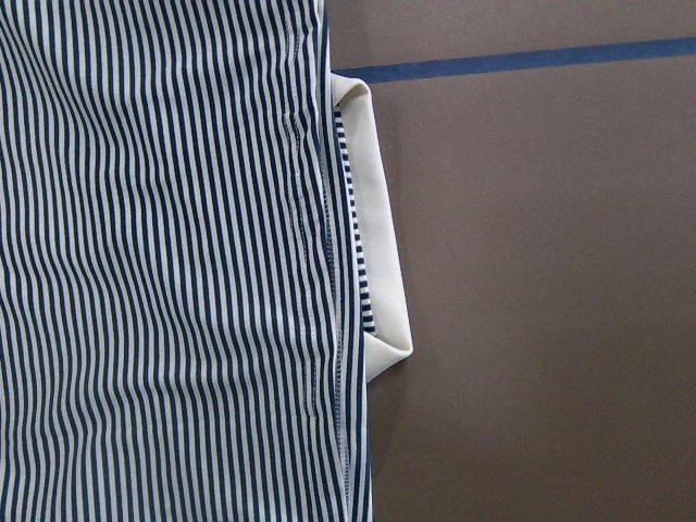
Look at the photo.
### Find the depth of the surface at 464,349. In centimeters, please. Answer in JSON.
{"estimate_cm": 29}

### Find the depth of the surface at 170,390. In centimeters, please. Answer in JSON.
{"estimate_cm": 29}

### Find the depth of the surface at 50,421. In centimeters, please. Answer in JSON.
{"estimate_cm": 30}

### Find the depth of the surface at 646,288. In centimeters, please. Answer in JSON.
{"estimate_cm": 29}

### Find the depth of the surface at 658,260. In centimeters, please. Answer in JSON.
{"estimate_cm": 29}

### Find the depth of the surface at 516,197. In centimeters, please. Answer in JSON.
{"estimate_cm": 29}

